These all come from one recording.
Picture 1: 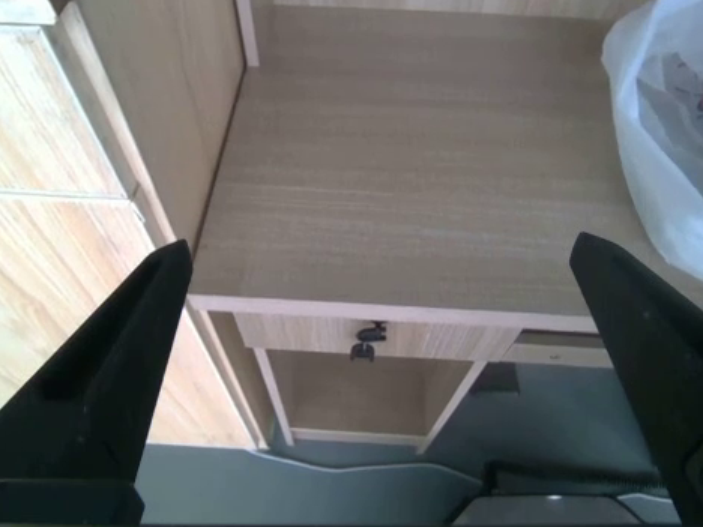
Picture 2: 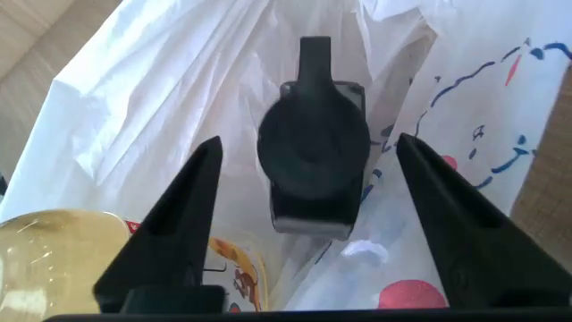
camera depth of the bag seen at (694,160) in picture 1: 21 inches.
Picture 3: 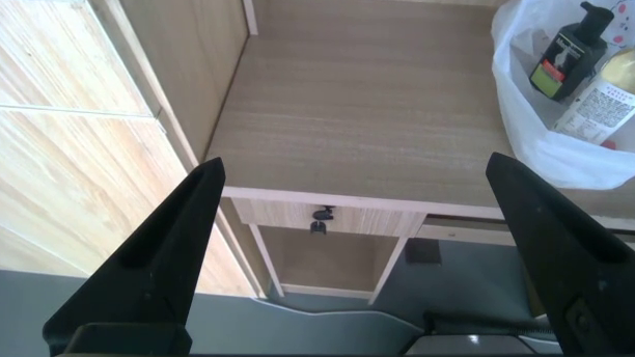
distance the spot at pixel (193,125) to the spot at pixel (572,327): 17 inches.
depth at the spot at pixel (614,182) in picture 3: 16 inches.
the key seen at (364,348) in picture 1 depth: 19 inches.
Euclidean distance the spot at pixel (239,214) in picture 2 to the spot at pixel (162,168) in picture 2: 3 inches.
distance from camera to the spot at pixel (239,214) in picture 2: 8 inches.
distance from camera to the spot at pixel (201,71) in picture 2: 8 inches.
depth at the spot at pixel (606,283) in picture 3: 3 inches.
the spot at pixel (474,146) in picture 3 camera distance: 19 inches.
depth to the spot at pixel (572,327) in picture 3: 3 inches.
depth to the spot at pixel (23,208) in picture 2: 7 inches.
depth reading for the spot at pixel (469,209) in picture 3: 17 inches.
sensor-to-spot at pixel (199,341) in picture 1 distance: 21 inches.
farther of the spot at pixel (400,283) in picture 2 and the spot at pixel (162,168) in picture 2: The spot at pixel (162,168) in picture 2.
